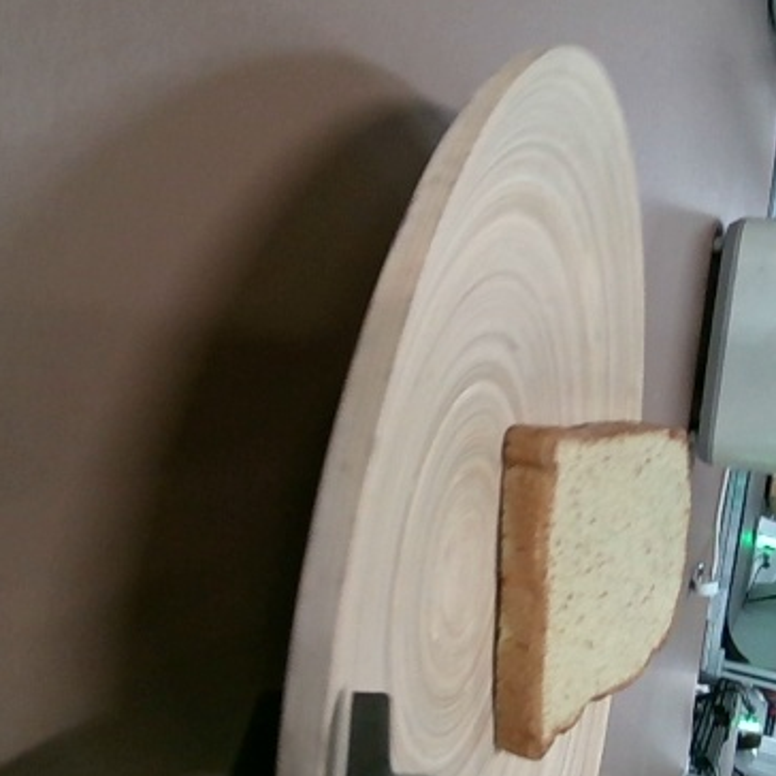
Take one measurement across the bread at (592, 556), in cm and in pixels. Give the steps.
True size ≈ 10.8 cm
Edge pixels: (587, 704), (597, 425)
Size in the image = √((597 - 587)² + (704 - 425)²) = 279 px
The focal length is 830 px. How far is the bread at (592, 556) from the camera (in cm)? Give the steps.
Depth = focal length · true size / size in the image = 830 · 10.8 / 279 = 32.1 cm
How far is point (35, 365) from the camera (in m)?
0.130
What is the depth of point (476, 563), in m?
0.265
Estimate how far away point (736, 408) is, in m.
0.776
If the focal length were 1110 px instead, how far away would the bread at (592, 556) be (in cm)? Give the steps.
Depth = focal length · true size / size in the image = 1110 · 10.8 / 279 = 43.0 cm
